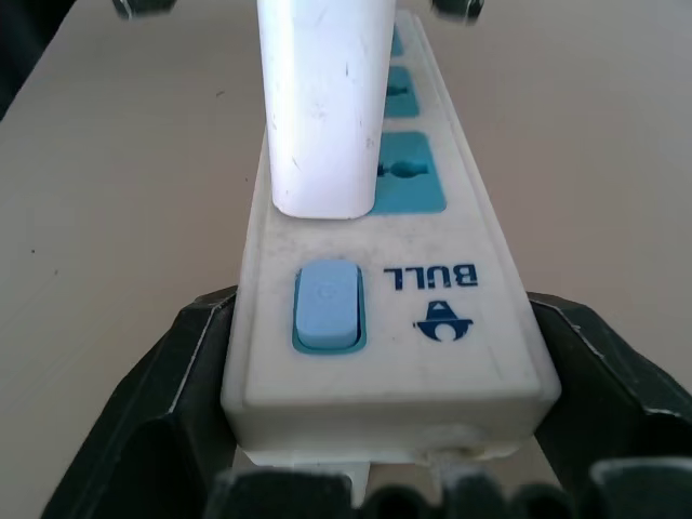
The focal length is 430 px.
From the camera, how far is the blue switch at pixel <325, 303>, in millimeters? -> 77 mm
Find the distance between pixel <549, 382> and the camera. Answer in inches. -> 2.7 in
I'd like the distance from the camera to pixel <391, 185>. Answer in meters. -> 0.102 m
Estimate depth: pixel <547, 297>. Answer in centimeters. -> 8.5 cm
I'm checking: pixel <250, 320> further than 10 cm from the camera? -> no
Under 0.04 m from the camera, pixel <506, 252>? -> no
